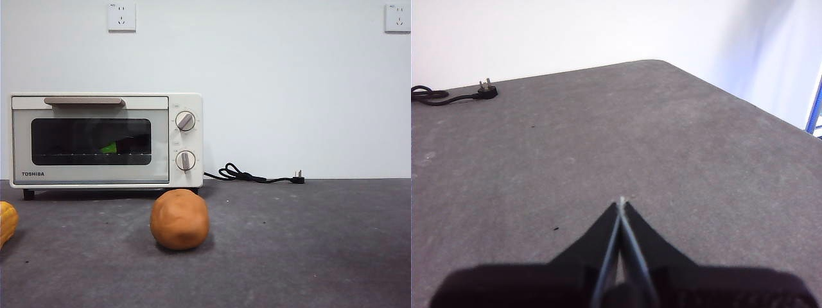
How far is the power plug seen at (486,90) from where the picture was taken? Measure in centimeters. 60.6
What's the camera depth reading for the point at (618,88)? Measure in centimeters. 62.1
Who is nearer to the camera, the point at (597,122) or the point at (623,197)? point at (623,197)
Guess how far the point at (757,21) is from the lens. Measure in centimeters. 85.6
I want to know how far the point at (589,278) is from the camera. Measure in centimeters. 6.3
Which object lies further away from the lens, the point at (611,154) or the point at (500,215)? point at (611,154)
